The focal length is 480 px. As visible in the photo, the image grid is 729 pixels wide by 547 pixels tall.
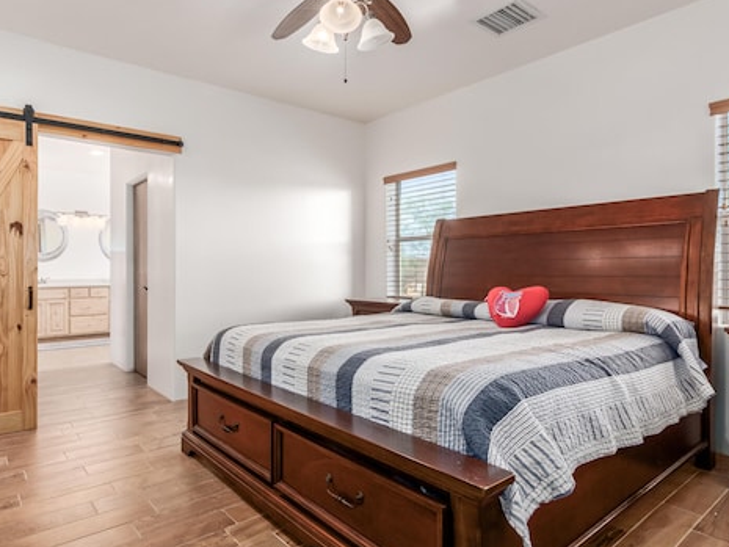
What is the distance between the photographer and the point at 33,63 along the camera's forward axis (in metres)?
3.28

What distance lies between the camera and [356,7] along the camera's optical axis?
7.21 feet

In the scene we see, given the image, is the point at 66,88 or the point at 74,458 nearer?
the point at 74,458

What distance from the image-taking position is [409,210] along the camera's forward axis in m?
5.11

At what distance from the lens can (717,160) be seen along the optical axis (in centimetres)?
314

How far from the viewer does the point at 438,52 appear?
372 centimetres

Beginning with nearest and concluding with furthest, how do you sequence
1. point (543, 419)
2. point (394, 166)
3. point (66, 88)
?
point (543, 419) → point (66, 88) → point (394, 166)

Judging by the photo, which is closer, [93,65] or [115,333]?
[93,65]

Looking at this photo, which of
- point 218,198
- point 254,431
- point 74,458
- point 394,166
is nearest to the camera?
point 254,431

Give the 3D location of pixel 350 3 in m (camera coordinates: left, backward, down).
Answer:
(0.07, -2.16, -1.22)

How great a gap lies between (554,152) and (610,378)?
2.33 metres

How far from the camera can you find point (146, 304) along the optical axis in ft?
15.6

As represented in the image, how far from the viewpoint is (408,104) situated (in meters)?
4.92

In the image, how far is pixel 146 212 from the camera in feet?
15.4

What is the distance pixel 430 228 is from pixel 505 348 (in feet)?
9.26

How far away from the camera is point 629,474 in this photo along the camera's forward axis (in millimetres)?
2180

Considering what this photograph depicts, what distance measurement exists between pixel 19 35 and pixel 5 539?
3.23 m

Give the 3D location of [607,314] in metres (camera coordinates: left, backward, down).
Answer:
(-1.38, -2.90, 0.23)

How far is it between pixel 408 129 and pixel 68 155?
4897 mm

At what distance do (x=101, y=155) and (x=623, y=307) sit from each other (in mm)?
6703

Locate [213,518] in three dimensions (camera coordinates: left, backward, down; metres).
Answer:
(0.69, -2.16, 1.11)

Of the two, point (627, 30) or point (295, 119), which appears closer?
point (627, 30)

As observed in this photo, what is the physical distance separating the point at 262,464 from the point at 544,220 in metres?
2.72
